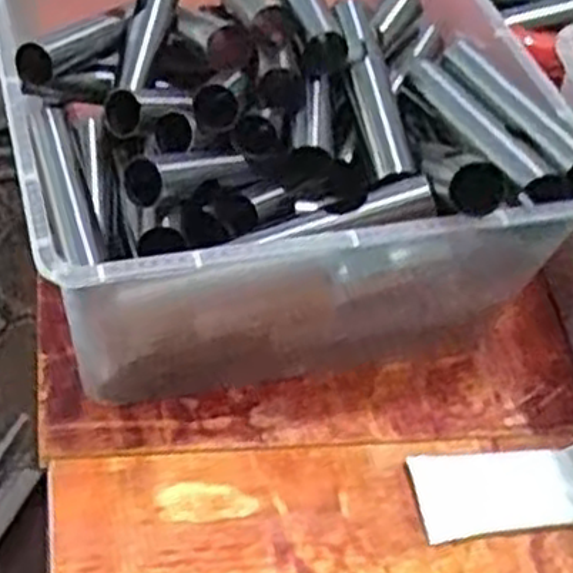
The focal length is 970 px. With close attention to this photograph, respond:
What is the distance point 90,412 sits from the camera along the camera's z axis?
554mm

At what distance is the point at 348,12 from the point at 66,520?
1.130 ft

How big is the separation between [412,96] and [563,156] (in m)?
0.114

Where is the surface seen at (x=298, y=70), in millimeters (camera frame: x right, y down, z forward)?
(5, -124, 569)

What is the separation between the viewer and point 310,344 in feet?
1.855

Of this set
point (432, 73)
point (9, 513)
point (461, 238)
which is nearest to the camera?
point (461, 238)

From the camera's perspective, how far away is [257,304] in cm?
51.7

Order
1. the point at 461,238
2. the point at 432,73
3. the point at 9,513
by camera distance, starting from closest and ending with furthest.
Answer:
the point at 461,238, the point at 432,73, the point at 9,513

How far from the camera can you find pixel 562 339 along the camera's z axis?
2.111 feet

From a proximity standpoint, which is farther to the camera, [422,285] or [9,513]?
[9,513]

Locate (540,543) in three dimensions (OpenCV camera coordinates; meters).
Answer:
(0.132, 0.136, 0.537)

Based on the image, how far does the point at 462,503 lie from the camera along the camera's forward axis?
0.545 meters

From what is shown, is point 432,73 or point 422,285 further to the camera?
point 432,73

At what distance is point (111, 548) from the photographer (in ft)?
1.635

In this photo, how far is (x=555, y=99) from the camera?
567 mm

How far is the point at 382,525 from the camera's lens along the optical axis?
0.532 meters

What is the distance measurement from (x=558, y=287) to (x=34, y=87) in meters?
0.350

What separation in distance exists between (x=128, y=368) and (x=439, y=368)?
7.65 inches

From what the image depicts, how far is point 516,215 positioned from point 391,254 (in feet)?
0.208

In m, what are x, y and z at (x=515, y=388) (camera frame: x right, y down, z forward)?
(0.135, 0.062, 0.611)

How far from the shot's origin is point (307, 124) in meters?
0.556

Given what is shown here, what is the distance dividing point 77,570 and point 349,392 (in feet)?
0.631
